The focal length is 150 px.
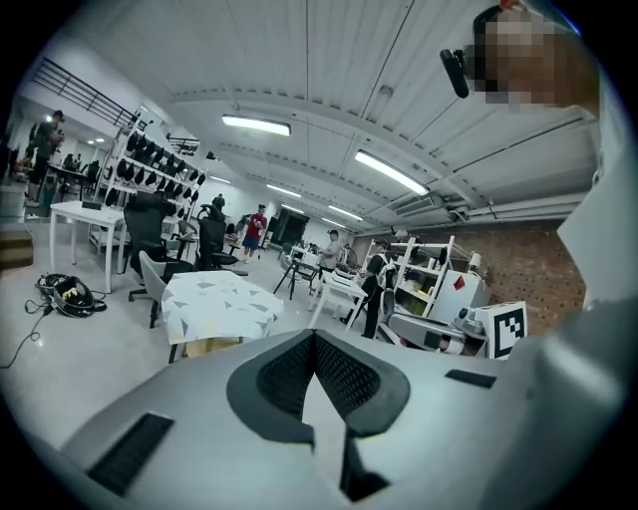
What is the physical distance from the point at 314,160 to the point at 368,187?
4.672 feet

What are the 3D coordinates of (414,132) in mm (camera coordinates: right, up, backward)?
(1210, 1535, -1390)

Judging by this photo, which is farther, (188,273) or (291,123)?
(291,123)

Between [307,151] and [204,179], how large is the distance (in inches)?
94.19

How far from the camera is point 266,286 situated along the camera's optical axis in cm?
300.5

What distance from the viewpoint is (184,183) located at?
232.6 cm

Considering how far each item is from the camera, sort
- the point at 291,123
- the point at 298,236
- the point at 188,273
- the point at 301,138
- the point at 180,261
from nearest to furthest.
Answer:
the point at 188,273 < the point at 180,261 < the point at 291,123 < the point at 301,138 < the point at 298,236

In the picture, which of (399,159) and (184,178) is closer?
(399,159)

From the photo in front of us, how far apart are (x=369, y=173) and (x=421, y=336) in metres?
3.309

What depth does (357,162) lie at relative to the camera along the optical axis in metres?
2.570

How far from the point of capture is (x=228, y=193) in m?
4.860

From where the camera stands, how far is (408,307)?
2.458 meters

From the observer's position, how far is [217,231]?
2366 mm

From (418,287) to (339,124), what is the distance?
2849 millimetres

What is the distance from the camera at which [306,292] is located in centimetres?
357.2

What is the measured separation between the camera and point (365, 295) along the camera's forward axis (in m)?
1.926

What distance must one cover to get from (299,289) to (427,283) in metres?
2.853

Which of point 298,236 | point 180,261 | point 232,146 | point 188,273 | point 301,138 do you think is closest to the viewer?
point 188,273

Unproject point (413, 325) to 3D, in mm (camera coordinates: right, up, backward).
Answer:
(121, -89, -162)

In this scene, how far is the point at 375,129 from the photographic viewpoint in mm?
1521

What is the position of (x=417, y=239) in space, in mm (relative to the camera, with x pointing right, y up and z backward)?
(2041, 316, -2765)

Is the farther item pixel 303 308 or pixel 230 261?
pixel 303 308

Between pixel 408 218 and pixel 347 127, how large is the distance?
2.733 meters
